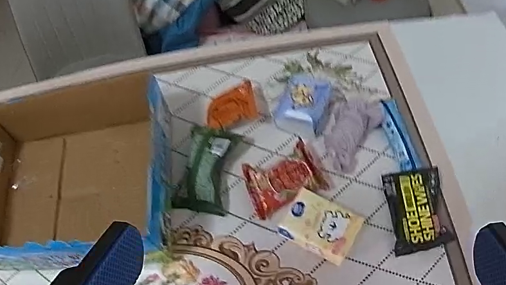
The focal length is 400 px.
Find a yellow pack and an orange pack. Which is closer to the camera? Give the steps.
Yellow pack: pixel (321, 225), depth ≈ 49.2 cm
Orange pack: pixel (238, 105), depth ≈ 60.0 cm
Compare the depths: 49.2 < 60.0
Closer: yellow pack
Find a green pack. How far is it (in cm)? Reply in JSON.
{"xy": [206, 167], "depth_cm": 54.3}
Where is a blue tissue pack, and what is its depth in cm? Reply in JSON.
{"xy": [302, 103], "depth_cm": 62.4}
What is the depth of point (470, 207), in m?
0.55
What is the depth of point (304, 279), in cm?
49.5
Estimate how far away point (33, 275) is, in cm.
47.6
